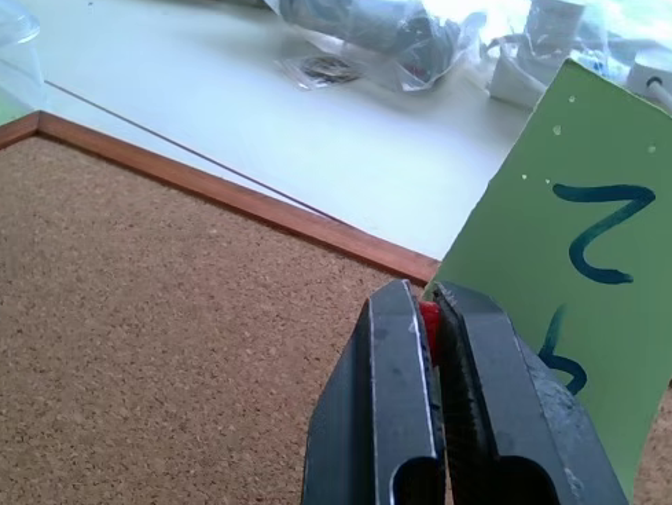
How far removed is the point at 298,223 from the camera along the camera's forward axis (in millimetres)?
267

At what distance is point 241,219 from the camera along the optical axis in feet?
0.890

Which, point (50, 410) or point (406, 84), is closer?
point (50, 410)

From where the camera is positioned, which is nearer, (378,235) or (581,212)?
(581,212)

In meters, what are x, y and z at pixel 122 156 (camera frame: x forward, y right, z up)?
(0.304, -0.116, 0.053)

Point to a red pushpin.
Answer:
[430, 322]

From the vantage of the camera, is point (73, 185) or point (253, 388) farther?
point (73, 185)

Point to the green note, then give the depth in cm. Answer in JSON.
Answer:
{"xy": [613, 273], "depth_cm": 10.5}

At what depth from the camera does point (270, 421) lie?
182 mm

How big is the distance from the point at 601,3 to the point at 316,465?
345 millimetres

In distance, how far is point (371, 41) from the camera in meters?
0.383

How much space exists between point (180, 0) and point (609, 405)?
52.0 cm

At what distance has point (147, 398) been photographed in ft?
0.612

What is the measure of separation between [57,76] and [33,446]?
0.918 ft

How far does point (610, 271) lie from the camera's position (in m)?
0.105

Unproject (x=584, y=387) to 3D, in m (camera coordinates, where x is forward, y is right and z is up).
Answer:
(0.104, 0.050, -0.027)

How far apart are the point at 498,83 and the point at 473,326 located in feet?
1.053

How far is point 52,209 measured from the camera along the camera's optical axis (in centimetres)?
26.6

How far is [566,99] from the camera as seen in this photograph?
10.7 centimetres
